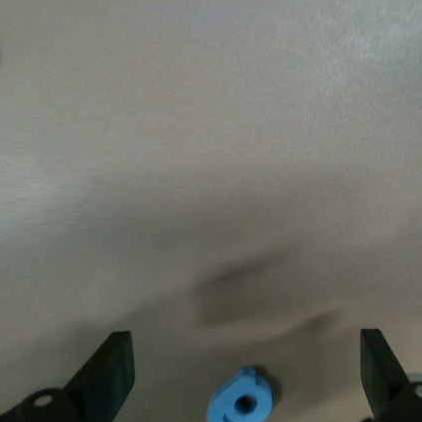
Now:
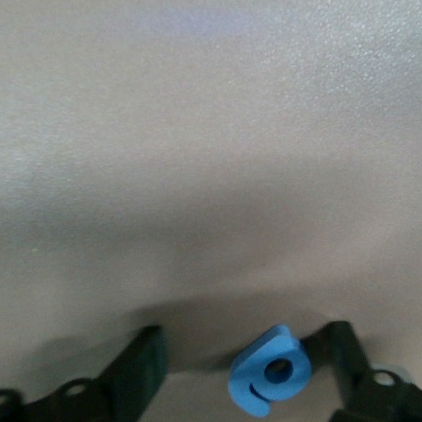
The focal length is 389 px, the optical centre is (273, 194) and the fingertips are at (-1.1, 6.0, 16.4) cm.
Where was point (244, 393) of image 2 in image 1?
out of view
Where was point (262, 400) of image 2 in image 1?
out of view
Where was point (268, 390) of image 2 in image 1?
[239, 419]
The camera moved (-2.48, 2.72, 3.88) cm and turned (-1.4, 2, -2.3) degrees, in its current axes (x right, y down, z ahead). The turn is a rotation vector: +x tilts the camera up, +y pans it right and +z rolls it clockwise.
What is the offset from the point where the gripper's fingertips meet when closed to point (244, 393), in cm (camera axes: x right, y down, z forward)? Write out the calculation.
Same point in image 1: out of view, so can't triangulate
Depth by eye ≈ 14.4 cm
Right of the camera = (x − centre x) × depth ÷ focal length = (244 − 273) × 14.4 ÷ 389 = -1.1 cm
Down from the camera = (y − centre y) × depth ÷ focal length = (393 − 194) × 14.4 ÷ 389 = 7.4 cm
From the fingertips = (right, down, depth) − fingertips = (-1.1, 7.4, 14.4) − (-1.1, 6.0, 16.4) = (0.0, 1.4, -2.0) cm
Is that point where the fingertips would close? maybe
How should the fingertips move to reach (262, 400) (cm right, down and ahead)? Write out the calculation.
Same point in image 1: out of view, so can't triangulate
Depth by eye ≈ 14.5 cm
Right of the camera = (x − centre x) × depth ÷ focal length = (262 − 273) × 14.5 ÷ 389 = -0.4 cm
Down from the camera = (y − centre y) × depth ÷ focal length = (400 − 194) × 14.5 ÷ 389 = 7.7 cm
From the fingertips = (right, down, depth) − fingertips = (-0.4, 7.7, 14.5) − (-1.1, 6.0, 16.4) = (0.7, 1.7, -1.9) cm
Is that point where the fingertips would close? maybe
